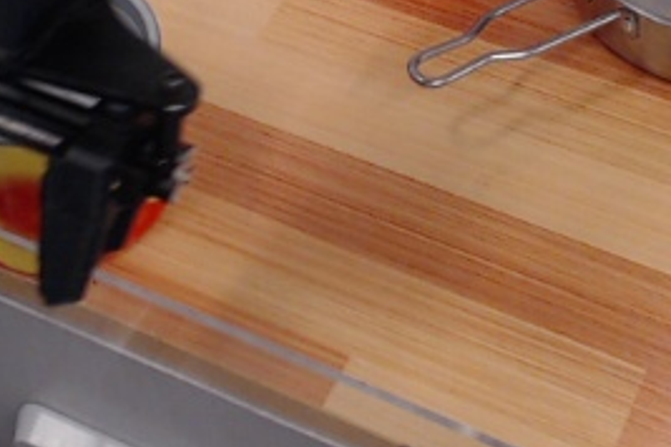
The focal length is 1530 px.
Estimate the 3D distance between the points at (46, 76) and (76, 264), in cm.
4.8
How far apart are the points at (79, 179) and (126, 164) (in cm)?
1.1
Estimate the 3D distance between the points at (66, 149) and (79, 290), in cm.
3.9
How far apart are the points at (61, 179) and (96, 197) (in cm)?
0.9
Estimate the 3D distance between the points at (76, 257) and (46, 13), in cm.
5.6
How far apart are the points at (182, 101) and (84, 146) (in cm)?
2.5
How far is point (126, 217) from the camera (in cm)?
36.2
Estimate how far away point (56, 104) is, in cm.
34.2
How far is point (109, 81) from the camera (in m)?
0.322
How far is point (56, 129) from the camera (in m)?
0.336
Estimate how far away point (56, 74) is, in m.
0.322
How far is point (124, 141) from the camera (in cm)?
32.8
